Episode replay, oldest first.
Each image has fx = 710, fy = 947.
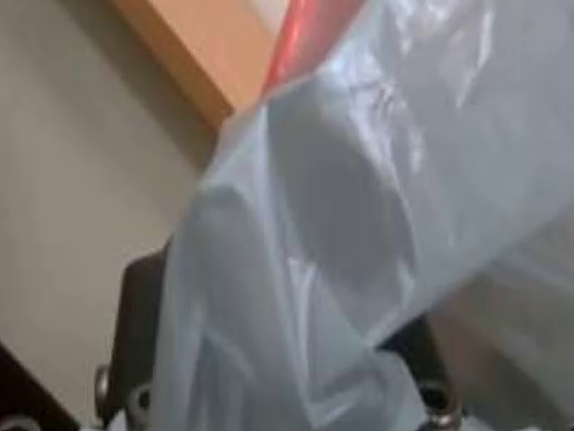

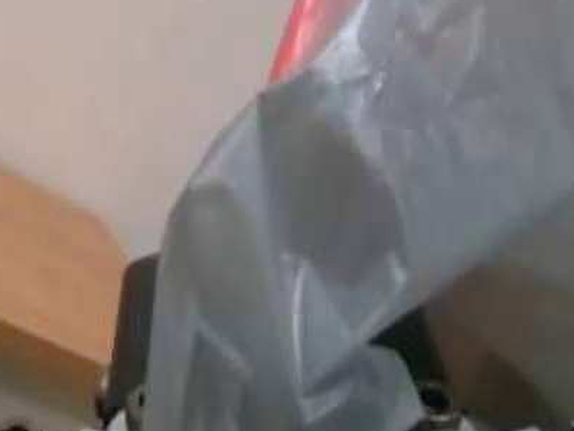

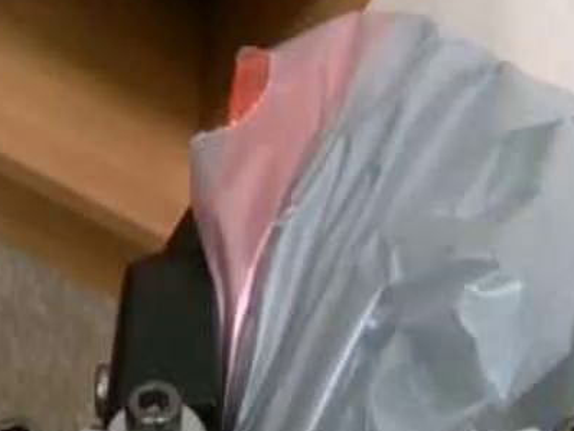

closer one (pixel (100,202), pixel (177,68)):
Pixel (100,202).
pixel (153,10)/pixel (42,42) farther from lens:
Pixel (153,10).
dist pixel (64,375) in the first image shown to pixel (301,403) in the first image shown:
28 centimeters.
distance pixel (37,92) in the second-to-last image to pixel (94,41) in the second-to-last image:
6 centimeters.
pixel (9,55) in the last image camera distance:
40 centimeters.
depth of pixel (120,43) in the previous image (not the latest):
64 centimeters.
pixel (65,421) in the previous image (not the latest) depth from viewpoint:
34 centimeters.
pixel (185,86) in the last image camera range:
48 centimeters.
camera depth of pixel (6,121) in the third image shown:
38 centimeters.
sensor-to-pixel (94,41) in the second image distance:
63 centimeters.
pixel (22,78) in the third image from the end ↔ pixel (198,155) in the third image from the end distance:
8 centimeters.
